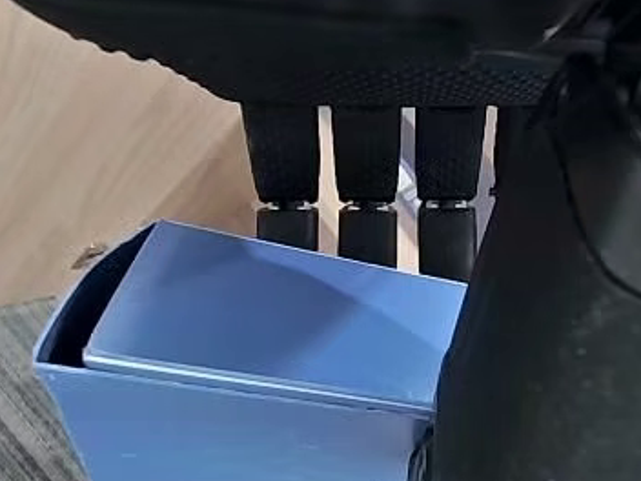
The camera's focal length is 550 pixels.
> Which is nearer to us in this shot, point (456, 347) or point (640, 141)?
point (640, 141)
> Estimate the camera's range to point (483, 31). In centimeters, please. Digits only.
6.2
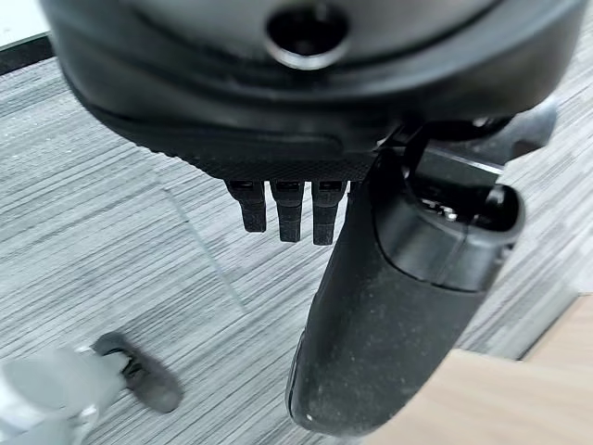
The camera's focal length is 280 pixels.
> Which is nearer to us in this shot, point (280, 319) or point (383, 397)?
point (383, 397)
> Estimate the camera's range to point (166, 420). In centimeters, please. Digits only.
51.8
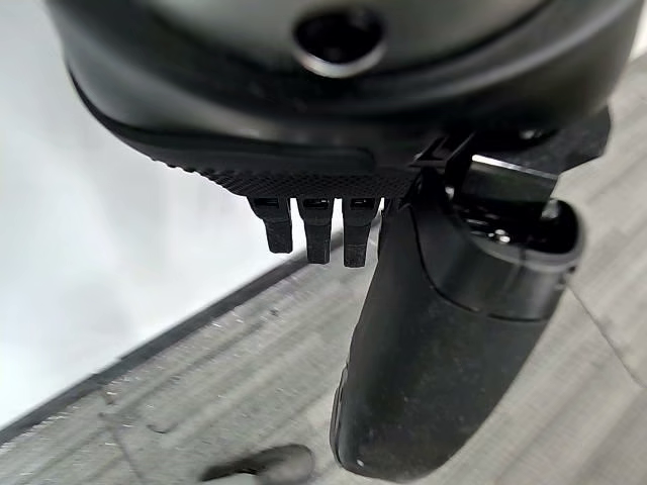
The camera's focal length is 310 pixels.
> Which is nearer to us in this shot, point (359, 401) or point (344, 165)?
point (344, 165)
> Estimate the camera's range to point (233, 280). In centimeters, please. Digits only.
51.1
